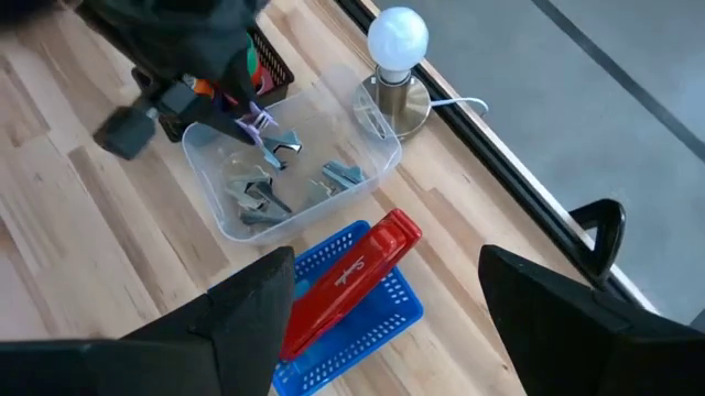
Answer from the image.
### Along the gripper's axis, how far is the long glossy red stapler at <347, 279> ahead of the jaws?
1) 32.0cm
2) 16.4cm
2

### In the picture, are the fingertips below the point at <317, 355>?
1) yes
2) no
2

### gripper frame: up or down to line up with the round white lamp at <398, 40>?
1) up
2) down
1

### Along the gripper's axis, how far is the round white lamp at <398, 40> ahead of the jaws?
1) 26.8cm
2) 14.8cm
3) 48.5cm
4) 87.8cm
1

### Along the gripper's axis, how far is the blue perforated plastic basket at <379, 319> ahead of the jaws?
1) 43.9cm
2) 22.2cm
2

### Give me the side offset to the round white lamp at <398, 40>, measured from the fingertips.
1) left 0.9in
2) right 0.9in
2

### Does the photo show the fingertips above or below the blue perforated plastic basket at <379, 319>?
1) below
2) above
2

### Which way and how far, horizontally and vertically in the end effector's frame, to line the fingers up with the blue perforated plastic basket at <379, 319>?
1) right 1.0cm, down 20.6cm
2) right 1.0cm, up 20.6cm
1

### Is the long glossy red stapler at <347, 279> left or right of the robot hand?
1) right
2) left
2

